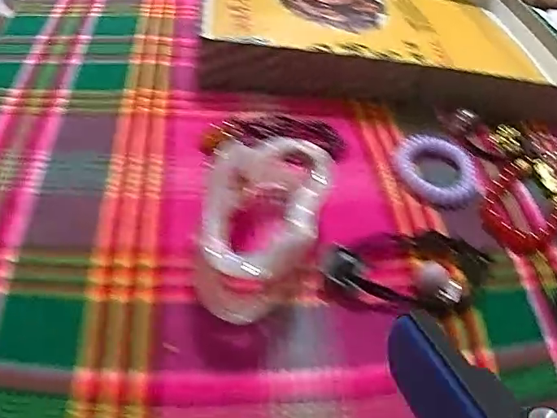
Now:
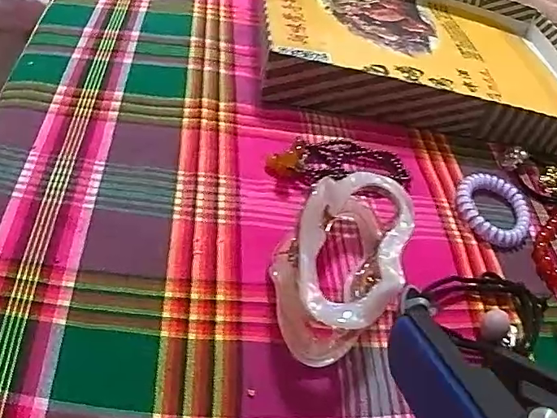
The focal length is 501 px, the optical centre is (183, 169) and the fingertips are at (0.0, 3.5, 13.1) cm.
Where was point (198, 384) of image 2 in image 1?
[122, 342]
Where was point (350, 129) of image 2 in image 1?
[288, 105]
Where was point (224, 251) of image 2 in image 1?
[154, 223]
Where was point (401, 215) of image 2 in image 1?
[315, 174]
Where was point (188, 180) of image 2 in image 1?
[125, 162]
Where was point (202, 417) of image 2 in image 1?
[124, 372]
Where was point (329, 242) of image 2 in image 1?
[254, 208]
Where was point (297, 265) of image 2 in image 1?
[207, 226]
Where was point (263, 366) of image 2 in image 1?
[184, 324]
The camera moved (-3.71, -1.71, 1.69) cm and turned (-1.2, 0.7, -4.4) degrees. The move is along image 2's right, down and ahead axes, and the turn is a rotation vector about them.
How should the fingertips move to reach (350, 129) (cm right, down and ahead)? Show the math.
In image 1: (288, 105)
Lens distortion: too large to triangulate
Estimated depth ≈ 29.1 cm
Right of the camera ≈ 10.2 cm
Down from the camera ≈ -2.4 cm
From the fingertips = (right, down, depth) - fingertips = (10.2, -2.4, 29.1) - (0.0, 3.5, 13.1) = (10.2, -5.9, 16.0) cm
Between the fingers? no
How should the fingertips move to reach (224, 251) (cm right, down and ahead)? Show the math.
In image 1: (154, 223)
Lens distortion: small
With the camera's turn undone = (154, 223) rotated by (1.2, -0.7, 4.4) degrees = (144, 210)
Disparity in x = 144 - 224 = -80 px
Pixels from centre = 144 - 183 = -39 px
Depth = (focal length * move right - pixels from centre * move ahead) / disparity = (501 * (-3.71) - (-39) * 1.69) / (-80) = (-1858.71 - (-65.91)) / (-80) = -1792.8 / (-80) = 22.4 cm
Right of the camera = (x - centre x) * depth / focal length = (224 - 183) * 22.4 / 501 = 1.8 cm
Down from the camera = (y - centre y) * depth / focal length = (251 - 169) * 22.4 / 501 = 3.7 cm
From the fingertips = (right, down, depth) - fingertips = (1.8, 3.7, 22.4) - (0.0, 3.5, 13.1) = (1.8, 0.2, 9.3) cm
Between the fingers? no
